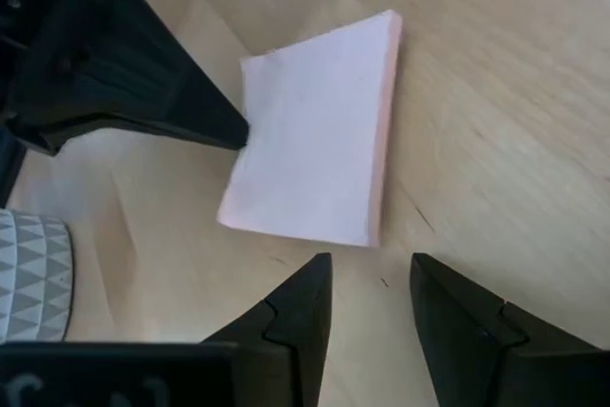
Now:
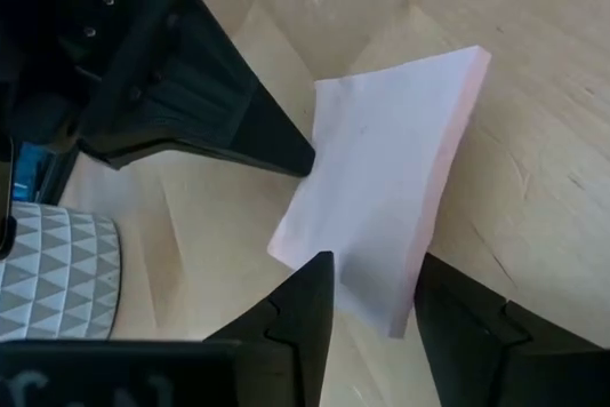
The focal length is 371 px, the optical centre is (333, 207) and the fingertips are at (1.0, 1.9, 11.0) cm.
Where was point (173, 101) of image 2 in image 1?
[105, 76]
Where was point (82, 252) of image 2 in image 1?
[30, 253]
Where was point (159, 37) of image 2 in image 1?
[87, 9]
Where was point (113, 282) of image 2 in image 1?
[66, 283]
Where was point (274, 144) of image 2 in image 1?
[208, 117]
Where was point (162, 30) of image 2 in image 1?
[91, 4]
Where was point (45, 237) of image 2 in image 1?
out of view
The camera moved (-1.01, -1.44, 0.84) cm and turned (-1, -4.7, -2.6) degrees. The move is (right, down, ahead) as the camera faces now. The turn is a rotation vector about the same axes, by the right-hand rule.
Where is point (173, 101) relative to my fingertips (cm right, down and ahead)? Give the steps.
In image 1: (105, 76)
Lens distortion: small
With the camera's turn undone = (105, 76) rotated by (1, 4.7, 2.6) degrees = (150, 66)
Parallax in y = 66 − 101 = -35 px
Pixels from centre = 66 − 207 = -141 px
Depth = (focal length × move down − pixels from centre × move ahead) / parallax = (371 × (-1.44) − (-141) × 0.84) / (-35) = (-534.24 − (-118.44)) / (-35) = -415.8 / (-35) = 11.9 cm
Right of the camera = (x − centre x) × depth / focal length = (173 − 333) × 11.9 / 371 = -5.1 cm
Down from the camera = (y − centre y) × depth / focal length = (101 − 207) × 11.9 / 371 = -3.4 cm
Offset = (right, down, depth) − fingertips = (-5.1, -3.4, 11.9) − (1.0, 1.9, 11.0) = (-6.1, -5.3, 0.9) cm
Between the fingers? no
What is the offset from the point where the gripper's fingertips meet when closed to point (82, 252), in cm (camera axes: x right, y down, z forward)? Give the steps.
In image 1: (30, 253)
Lens distortion: small
With the camera's turn undone = (30, 253) rotated by (1, 4.7, 2.6) degrees = (77, 232)
Parallax in y = 232 − 252 = -20 px
Pixels from centre = 232 − 207 = 25 px
Depth = (focal length × move down − pixels from centre × move ahead) / parallax = (371 × (-1.44) − 25 × 0.84) / (-20) = (-534.24 − 21) / (-20) = -555.24 / (-20) = 27.8 cm
Right of the camera ≈ -19.0 cm
Down from the camera ≈ 3.4 cm
Offset = (right, down, depth) − fingertips = (-19.0, 3.4, 27.8) − (1.0, 1.9, 11.0) = (-20.0, 1.5, 16.8) cm
Between the fingers? no
